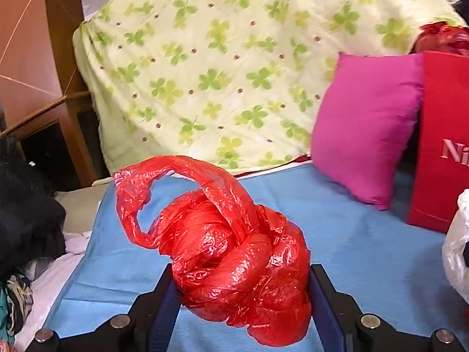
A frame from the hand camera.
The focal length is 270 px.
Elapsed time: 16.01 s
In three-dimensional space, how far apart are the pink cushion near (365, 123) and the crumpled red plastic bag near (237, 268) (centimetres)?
~55.6 cm
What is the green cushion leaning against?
The cushion is pink, not green, and it leans against the patterned cloth behind it.
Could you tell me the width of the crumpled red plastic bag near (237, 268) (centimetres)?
~5.0 cm
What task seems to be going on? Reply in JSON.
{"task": "gripping a tied red plastic bag"}
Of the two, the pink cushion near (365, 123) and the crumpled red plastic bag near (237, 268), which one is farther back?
the pink cushion
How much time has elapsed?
16.01 seconds
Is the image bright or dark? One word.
Bright
